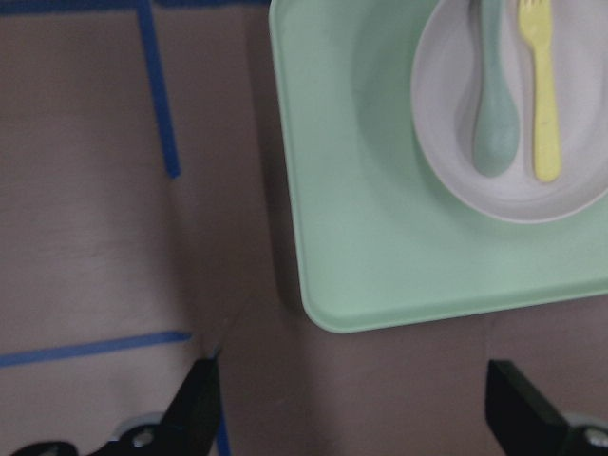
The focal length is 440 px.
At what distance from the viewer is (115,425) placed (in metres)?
0.334

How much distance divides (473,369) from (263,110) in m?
0.280

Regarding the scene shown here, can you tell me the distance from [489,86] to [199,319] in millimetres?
277

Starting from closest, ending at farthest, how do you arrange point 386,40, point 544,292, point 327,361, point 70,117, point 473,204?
1. point 70,117
2. point 386,40
3. point 473,204
4. point 327,361
5. point 544,292

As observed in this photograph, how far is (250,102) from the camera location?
306 millimetres

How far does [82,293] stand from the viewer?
309mm

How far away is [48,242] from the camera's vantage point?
299mm

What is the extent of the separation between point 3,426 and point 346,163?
313 millimetres

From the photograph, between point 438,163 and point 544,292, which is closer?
point 438,163

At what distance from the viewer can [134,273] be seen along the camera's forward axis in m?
0.313

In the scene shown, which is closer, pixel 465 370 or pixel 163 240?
pixel 163 240

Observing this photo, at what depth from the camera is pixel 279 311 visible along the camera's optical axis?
34.1cm

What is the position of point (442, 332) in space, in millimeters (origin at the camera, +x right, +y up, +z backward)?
(109, -88, -372)

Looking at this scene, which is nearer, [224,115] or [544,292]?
[224,115]

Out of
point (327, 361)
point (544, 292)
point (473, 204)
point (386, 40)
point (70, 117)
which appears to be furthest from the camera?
point (544, 292)

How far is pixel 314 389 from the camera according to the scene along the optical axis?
360 mm

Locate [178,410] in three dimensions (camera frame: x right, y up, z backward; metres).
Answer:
(-0.033, -0.045, -0.109)

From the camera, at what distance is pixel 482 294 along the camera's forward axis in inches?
14.59

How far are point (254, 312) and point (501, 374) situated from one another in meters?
0.230

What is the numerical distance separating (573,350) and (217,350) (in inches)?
12.52

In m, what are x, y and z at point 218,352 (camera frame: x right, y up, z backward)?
(-0.071, -0.095, -0.337)

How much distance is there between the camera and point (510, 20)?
32.3cm

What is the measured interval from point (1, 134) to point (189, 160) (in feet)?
0.382
